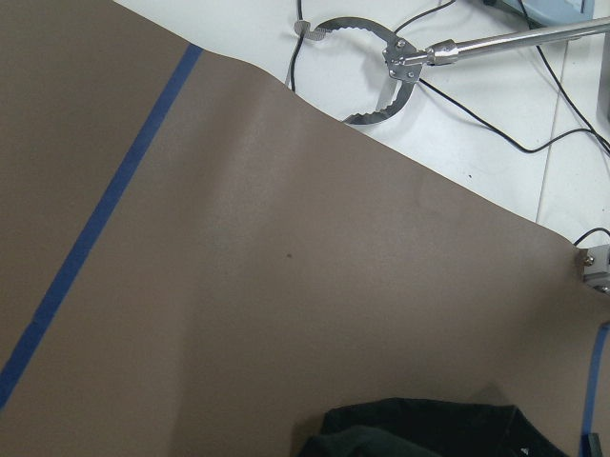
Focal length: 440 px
<question>I wonder if the surface at (517,30) is further away from the camera than the surface at (114,188). Write 1 for yes and 0 for no.</question>
<answer>1</answer>
